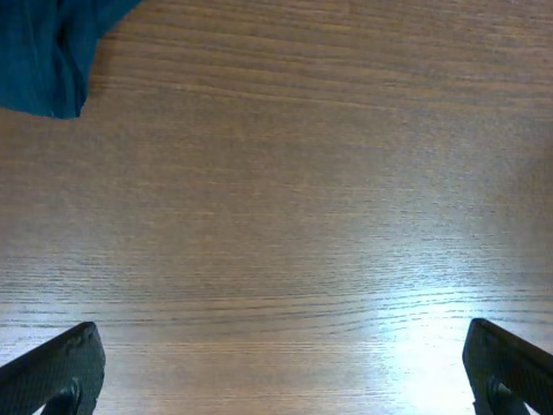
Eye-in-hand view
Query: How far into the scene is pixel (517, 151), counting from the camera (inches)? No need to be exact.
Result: 10 in
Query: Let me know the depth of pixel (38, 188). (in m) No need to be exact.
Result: 0.24 m
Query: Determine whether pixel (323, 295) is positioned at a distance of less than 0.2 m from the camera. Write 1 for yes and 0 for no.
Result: 0
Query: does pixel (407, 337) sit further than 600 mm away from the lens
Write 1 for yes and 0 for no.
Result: 0
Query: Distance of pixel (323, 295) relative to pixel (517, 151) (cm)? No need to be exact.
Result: 17 cm
